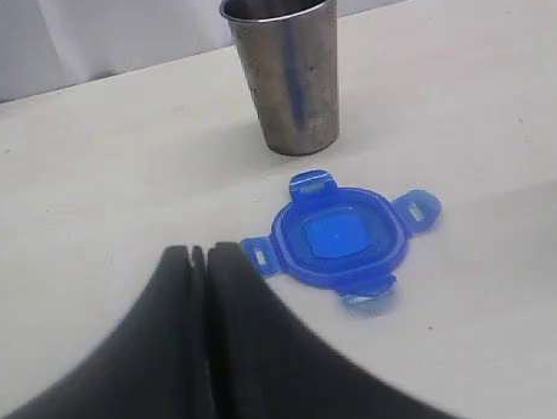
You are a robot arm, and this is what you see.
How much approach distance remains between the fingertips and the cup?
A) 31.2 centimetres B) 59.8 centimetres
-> A
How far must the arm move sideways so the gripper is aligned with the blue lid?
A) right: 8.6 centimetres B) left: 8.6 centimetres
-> A
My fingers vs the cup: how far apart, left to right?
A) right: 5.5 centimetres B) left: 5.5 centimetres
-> A
